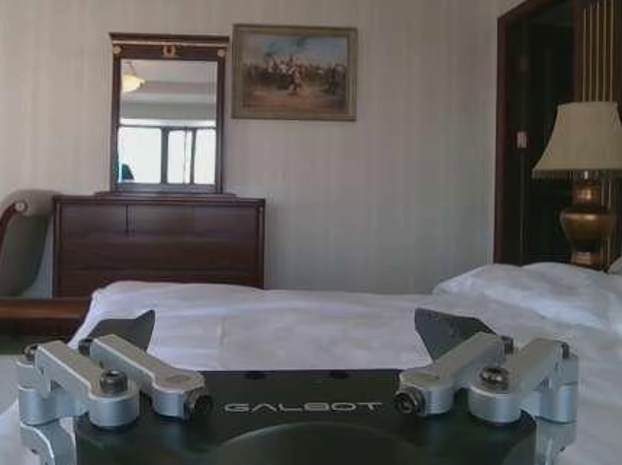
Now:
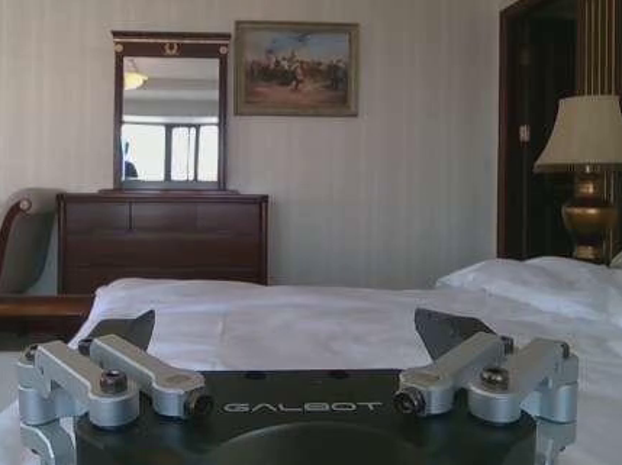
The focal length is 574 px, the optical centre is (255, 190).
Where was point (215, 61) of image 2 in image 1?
[213, 64]
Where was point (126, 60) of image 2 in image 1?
[124, 62]
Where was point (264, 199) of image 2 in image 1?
[261, 203]
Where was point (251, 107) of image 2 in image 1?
[249, 111]
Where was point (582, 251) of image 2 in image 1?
[580, 257]
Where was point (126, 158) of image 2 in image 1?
[123, 161]
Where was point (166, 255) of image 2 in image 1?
[162, 258]
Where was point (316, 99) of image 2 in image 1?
[314, 103]
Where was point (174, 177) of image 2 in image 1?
[171, 180]
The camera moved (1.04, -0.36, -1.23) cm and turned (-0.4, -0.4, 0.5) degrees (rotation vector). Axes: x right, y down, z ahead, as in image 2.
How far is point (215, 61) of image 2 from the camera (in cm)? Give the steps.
Match in image 1: (213, 64)
Lens distortion: small
Corrected for the turn = (213, 64) rotated by (0.4, 0.4, -0.5) degrees = (216, 60)
Parallax in x = 216 - 215 = 1 px, too small to triangulate
Depth by eye: about 362.8 cm
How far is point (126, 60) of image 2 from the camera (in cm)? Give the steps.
Match in image 1: (124, 62)
Lens distortion: small
Corrected for the turn = (124, 62) rotated by (0.4, 0.4, -0.5) degrees = (127, 59)
Parallax in x = 127 - 126 = 1 px, too small to triangulate
Depth by eye: about 358.0 cm
